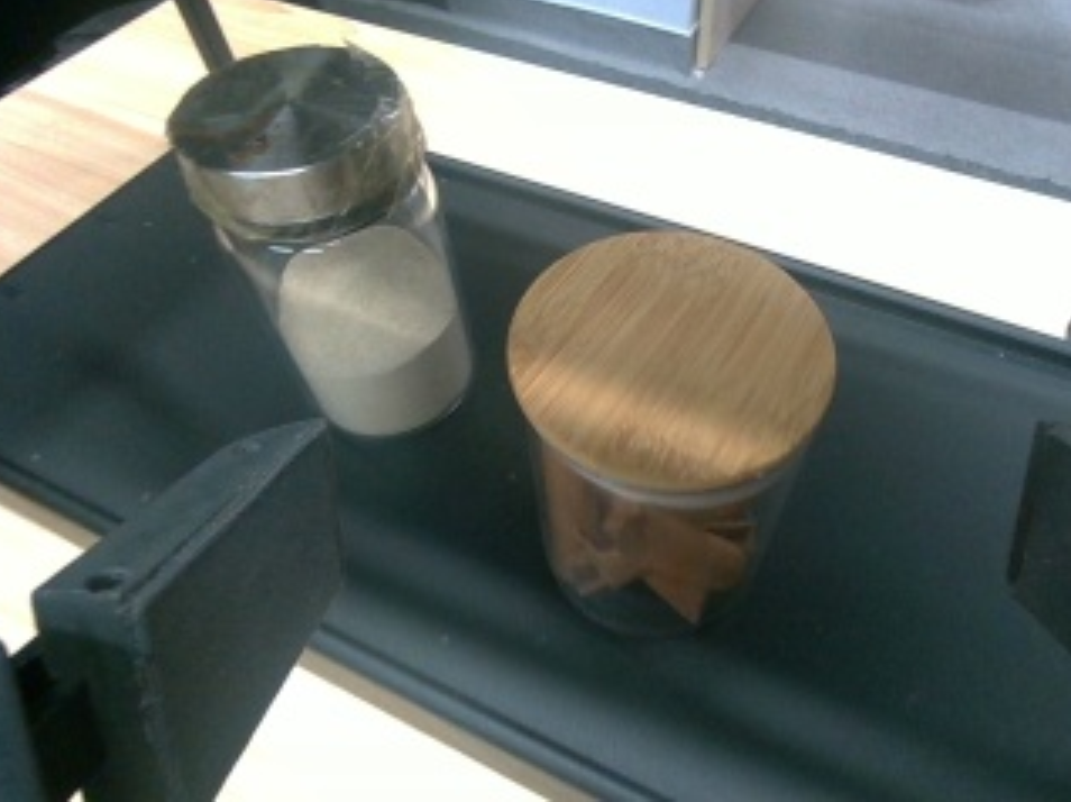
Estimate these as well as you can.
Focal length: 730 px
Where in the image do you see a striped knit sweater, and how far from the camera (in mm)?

no striped knit sweater in this image

